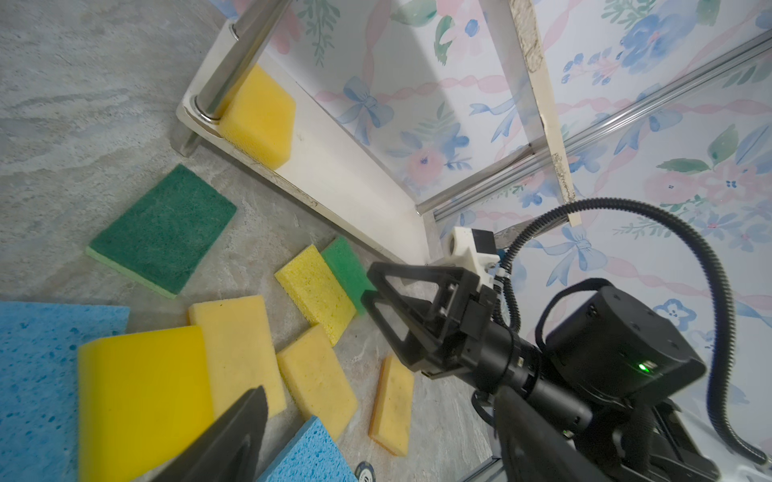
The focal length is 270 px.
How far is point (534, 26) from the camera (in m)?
0.219
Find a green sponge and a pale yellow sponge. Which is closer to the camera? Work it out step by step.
Green sponge: at (154, 245), depth ≈ 23.9 cm
Pale yellow sponge: at (312, 286), depth ≈ 37.4 cm
Comparison: 23.9 < 37.4
Closer: green sponge
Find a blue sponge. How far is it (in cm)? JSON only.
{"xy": [312, 460], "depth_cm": 27.3}
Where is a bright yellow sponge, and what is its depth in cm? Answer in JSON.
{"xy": [258, 117], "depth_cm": 29.5}
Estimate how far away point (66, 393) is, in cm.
17.4
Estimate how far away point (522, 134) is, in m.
0.800
